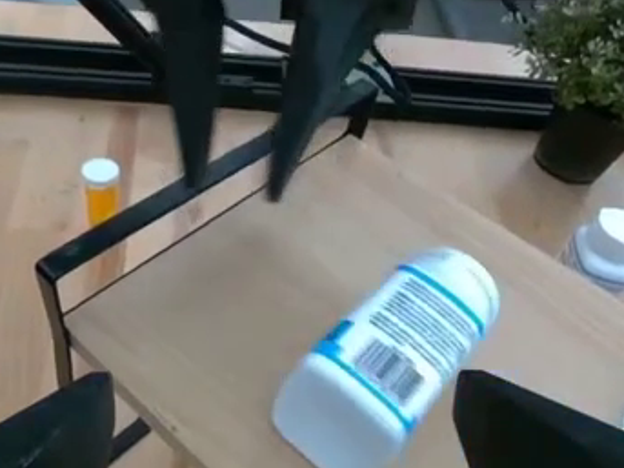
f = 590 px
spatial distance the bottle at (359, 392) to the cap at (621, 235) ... 33.0 cm
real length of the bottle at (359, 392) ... 9.0 cm
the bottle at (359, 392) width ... 3.5 cm
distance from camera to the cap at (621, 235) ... 39.6 cm
